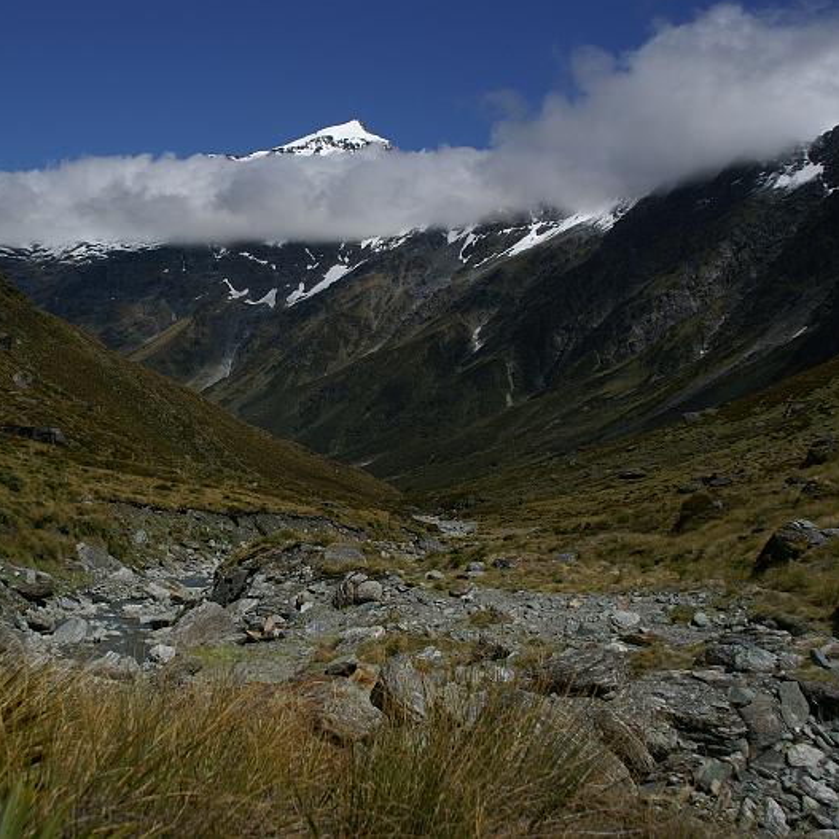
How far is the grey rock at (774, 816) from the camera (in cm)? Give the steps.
Opposite edges: (768, 796), (779, 836)
Real span ≈ 34.7 cm
Span in pixels = √((779 - 768)² + (836 - 796)²) = 41 px
Focal length ≈ 710 px
Depth = focal length · real span / span in pixels = 710 · 34.7 / 41 = 600.9 cm
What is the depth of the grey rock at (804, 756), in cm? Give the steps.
Opposite edges: (784, 753), (824, 758)
Real span ≈ 39.8 cm
Span in pixels = √((824 - 784)² + (758 - 753)²) = 40 px
Depth = focal length · real span / span in pixels = 710 · 39.8 / 40 = 706.4 cm
